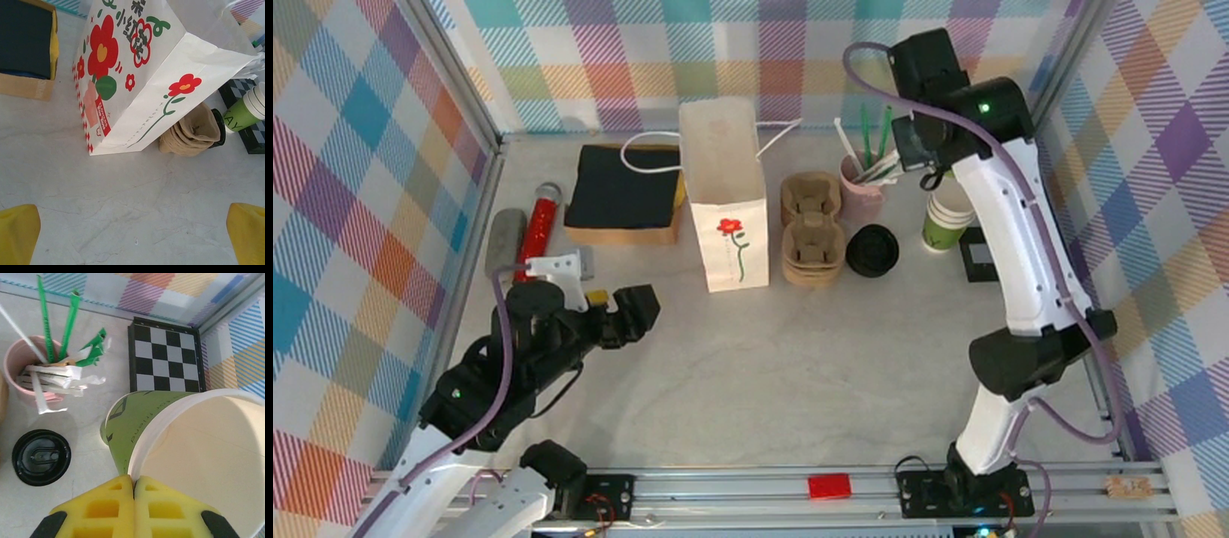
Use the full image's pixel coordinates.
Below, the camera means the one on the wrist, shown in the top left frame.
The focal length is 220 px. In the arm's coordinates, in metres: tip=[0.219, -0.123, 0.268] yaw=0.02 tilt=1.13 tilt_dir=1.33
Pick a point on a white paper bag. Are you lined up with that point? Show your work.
White paper bag: pixel (140, 72)
Going straight down, the gripper lands at: (37, 259)
Offset right in the image ~ 0.040 m
Offset up in the image ~ 0.173 m
Image right, in the arm's axes = (cos(yaw), sin(yaw)) = (cos(0.02), sin(0.02)) = (1.000, 0.020)
Image up, in the arm's axes = (-sin(yaw), cos(yaw)) = (-0.020, 1.000)
Move = offset right * image right + offset up * image up = 0.040 * (1.000, 0.020) + 0.173 * (-0.020, 1.000) = (0.037, 0.174) m
Target = tip + move = (0.219, -0.123) + (0.037, 0.174) = (0.256, 0.051) m
Length of the move = sqrt(0.037**2 + 0.174**2) = 0.178 m
Lined up (within 0.02 m)? 0.178 >= 0.02, so no
